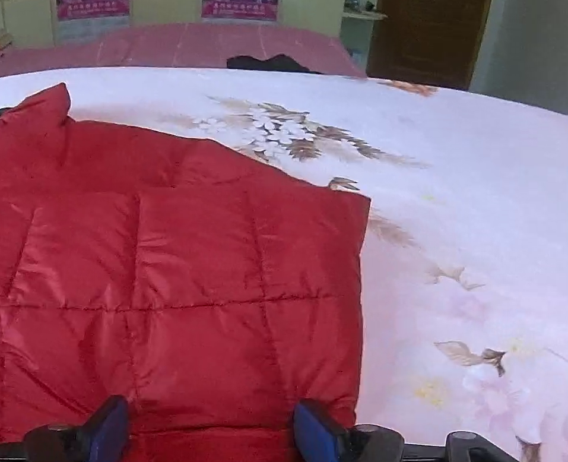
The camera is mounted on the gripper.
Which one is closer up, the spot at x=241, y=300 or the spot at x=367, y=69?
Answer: When the spot at x=241, y=300 and the spot at x=367, y=69 are compared by distance to the camera, the closer is the spot at x=241, y=300.
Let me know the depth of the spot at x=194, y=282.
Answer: Relative to the camera, the spot at x=194, y=282 sits at a depth of 6.8 inches.
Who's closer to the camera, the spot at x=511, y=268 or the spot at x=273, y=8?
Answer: In the comparison between the spot at x=511, y=268 and the spot at x=273, y=8, the closer to the camera is the spot at x=511, y=268.
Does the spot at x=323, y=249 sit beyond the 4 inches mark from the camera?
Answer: yes
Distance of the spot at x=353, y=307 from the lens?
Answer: From where the picture was taken, the spot at x=353, y=307 is about 6.9 inches away.
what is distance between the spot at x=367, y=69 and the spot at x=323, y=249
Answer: The direct distance between the spot at x=367, y=69 and the spot at x=323, y=249 works out to 110.4 inches.
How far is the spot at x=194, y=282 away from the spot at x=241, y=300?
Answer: As the crow flies, the spot at x=194, y=282 to the spot at x=241, y=300 is 0.8 inches.
